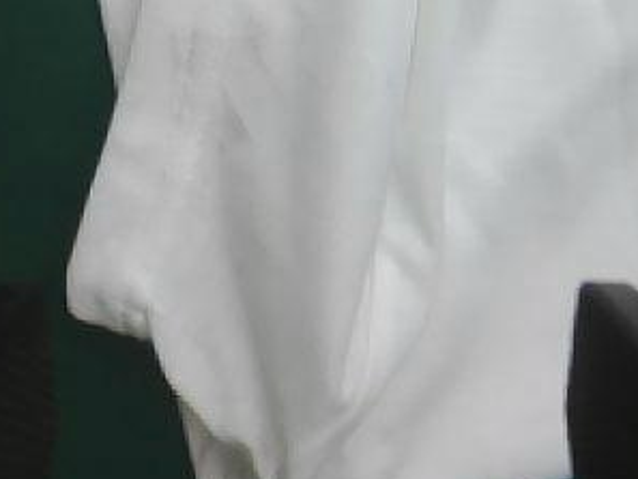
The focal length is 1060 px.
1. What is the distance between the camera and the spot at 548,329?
11.5 inches
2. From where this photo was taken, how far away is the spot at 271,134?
10.2 inches
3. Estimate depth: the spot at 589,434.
4.6 inches
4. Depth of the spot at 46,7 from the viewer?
10.4 inches
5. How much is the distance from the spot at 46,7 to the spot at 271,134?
2.6 inches
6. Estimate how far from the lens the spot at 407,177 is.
10.5 inches
